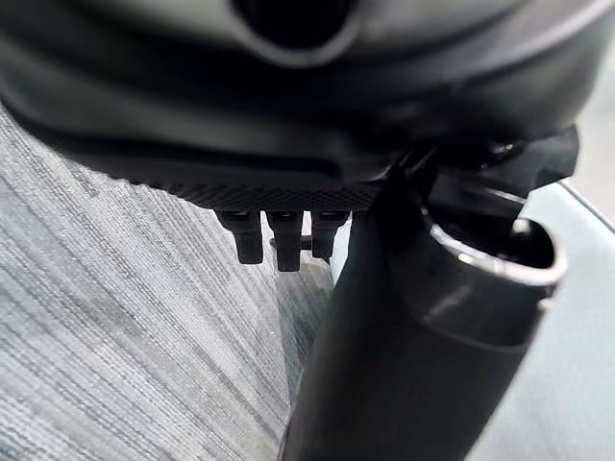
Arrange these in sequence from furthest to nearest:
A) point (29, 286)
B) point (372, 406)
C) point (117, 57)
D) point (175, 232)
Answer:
point (175, 232)
point (29, 286)
point (372, 406)
point (117, 57)

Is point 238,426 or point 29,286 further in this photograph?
point 238,426

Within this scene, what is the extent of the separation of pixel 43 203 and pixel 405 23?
32.7 centimetres

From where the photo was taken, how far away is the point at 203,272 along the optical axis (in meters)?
0.42

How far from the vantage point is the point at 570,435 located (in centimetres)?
37.3

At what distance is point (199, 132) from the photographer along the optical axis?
0.05 metres

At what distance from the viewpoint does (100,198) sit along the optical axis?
11.93 inches

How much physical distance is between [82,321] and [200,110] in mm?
294

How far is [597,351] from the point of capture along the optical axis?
13.94 inches

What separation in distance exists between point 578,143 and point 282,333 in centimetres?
57.3

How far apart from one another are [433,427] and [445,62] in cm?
6.8

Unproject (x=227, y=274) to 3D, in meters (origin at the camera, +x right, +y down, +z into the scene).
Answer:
(-0.149, 0.050, 0.467)

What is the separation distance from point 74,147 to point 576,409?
533 mm

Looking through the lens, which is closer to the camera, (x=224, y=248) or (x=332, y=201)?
(x=332, y=201)

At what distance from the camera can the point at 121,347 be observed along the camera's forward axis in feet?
0.93

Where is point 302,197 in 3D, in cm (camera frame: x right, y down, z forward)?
(-0.5, -1.2, 7.6)

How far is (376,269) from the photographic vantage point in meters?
0.06

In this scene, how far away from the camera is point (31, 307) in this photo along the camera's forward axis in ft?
0.74

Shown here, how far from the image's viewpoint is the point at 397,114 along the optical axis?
0.05m

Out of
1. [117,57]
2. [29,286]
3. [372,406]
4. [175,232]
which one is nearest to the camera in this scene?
[117,57]

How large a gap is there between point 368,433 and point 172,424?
334mm

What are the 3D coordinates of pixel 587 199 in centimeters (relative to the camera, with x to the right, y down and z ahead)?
(33.5, -5.5, 36.6)

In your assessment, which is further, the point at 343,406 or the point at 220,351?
the point at 220,351
